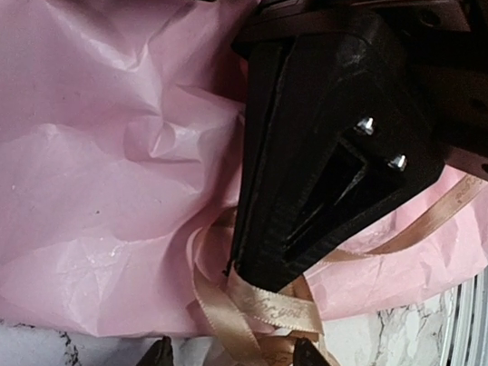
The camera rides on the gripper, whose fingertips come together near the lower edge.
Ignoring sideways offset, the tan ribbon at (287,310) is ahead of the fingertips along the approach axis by 0.2 in.
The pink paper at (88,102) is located 3.4 in from the end effector's fingertips.
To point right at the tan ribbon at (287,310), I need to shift 0.7 in right and 0.6 in up.
